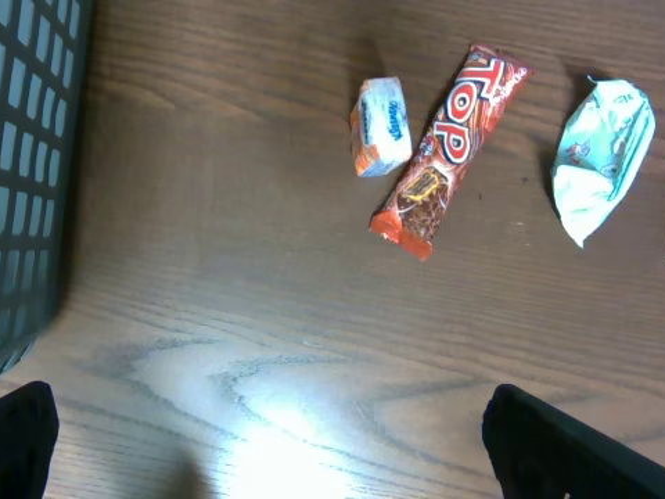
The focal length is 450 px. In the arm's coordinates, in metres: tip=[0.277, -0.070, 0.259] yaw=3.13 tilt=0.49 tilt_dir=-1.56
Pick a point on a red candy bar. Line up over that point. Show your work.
Red candy bar: at (492, 75)
Spot straight below the gripper: (268, 305)
Offset right in the picture ~ 0.168 m
Offset up in the picture ~ 0.178 m
Picture right, in the arm's axes = (cos(yaw), sin(yaw)) = (cos(3.13), sin(3.13)) = (-1.000, 0.012)
Picture up, in the arm's axes = (-sin(yaw), cos(yaw)) = (-0.012, -1.000)
Move = offset right * picture right + offset up * picture up = 0.168 * (-1.000, 0.012) + 0.178 * (-0.012, -1.000) = (-0.170, -0.176) m
New position = tip + move = (0.277, -0.070) + (-0.170, -0.176) = (0.107, -0.246) m
Distance to move = sqrt((-0.170)**2 + (-0.176)**2) = 0.245 m
Lined up to begin with (within 0.02 m)? 0.245 >= 0.02, so no
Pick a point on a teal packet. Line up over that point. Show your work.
Teal packet: at (610, 126)
Spot straight below the gripper: (268, 305)
Offset right in the picture ~ 0.241 m
Offset up in the picture ~ 0.134 m
Picture right, in the arm's axes = (cos(yaw), sin(yaw)) = (cos(3.13), sin(3.13)) = (-1.000, 0.012)
Picture up, in the arm's axes = (-sin(yaw), cos(yaw)) = (-0.012, -1.000)
Move = offset right * picture right + offset up * picture up = 0.241 * (-1.000, 0.012) + 0.134 * (-0.012, -1.000) = (-0.243, -0.131) m
New position = tip + move = (0.277, -0.070) + (-0.243, -0.131) = (0.034, -0.201) m
Distance to move = sqrt((-0.243)**2 + (-0.131)**2) = 0.276 m
Lined up to begin with (within 0.02 m)? 0.276 >= 0.02, so no
